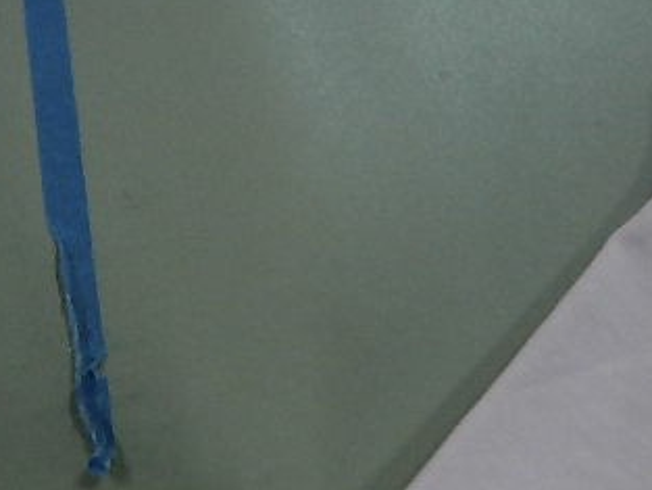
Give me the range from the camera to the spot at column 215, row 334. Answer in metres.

0.226 m

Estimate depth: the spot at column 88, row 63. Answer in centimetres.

23.6 cm

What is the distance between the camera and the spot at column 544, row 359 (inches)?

9.3 in

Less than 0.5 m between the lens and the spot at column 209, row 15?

yes

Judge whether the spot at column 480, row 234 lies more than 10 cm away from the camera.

yes

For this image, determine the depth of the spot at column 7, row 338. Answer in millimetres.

218 mm

